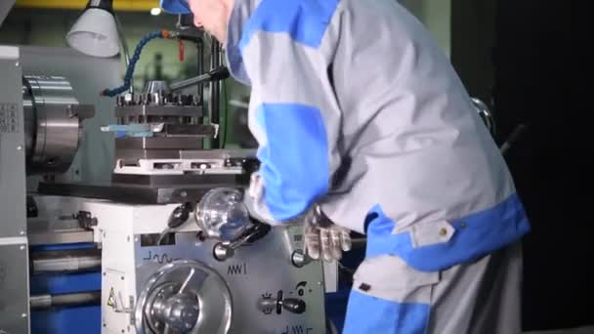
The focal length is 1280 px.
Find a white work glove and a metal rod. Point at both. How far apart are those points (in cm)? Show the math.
White work glove: at (324, 236), depth ≈ 311.5 cm
Metal rod: at (215, 90), depth ≈ 386.4 cm
Difference in the image plane ≈ 51.1 cm
Depth difference = 386.4 − 311.5 = 74.9 cm
Straight-line distance = √(difference in the image plane² + depth difference²) = √(51.1² + 74.9²) = 90.7 cm
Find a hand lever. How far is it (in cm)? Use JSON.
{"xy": [240, 240], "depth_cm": 325.6}
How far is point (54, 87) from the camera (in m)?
3.750
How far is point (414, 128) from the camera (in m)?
2.729
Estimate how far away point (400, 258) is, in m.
2.723
